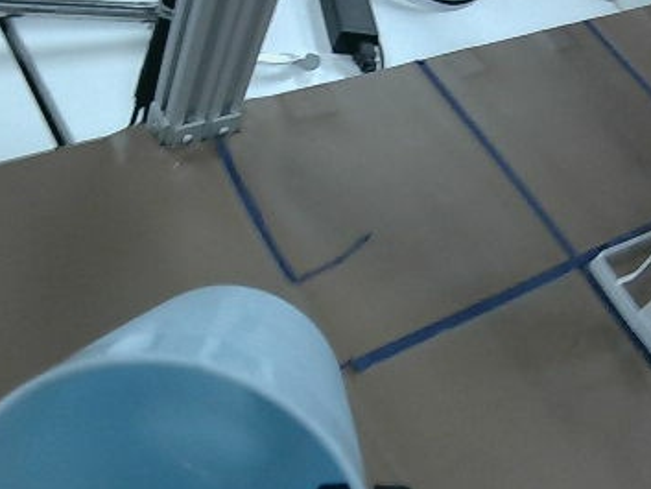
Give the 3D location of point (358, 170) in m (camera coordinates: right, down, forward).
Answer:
(0.027, -0.060, 0.697)

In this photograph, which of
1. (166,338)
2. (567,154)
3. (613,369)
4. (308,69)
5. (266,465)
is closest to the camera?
(166,338)

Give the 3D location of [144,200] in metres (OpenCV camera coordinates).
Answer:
(-0.130, -0.032, 0.614)

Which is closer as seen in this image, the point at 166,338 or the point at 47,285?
the point at 166,338

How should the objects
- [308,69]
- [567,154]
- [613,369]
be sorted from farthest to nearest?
[308,69], [567,154], [613,369]

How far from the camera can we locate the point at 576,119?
2.703ft

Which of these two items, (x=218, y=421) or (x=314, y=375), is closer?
(x=314, y=375)

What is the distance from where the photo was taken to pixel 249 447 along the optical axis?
0.218m

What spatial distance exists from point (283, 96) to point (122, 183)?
169 mm

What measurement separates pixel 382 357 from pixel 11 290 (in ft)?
0.829

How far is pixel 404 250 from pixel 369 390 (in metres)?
0.128

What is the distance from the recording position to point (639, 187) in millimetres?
797

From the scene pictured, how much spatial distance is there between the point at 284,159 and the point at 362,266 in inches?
4.27

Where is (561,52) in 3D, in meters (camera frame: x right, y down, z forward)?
(0.241, -0.196, 0.876)

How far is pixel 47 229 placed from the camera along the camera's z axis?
22.67 inches

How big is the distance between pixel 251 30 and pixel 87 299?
0.211 meters

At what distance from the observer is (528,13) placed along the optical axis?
103.6cm

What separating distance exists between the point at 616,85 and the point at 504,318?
345 millimetres

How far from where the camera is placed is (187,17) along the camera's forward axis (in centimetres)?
54.7

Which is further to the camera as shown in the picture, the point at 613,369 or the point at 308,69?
the point at 308,69

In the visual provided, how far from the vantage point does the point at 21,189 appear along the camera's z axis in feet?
1.925

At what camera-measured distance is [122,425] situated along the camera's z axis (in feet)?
0.675

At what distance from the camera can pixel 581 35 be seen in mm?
905
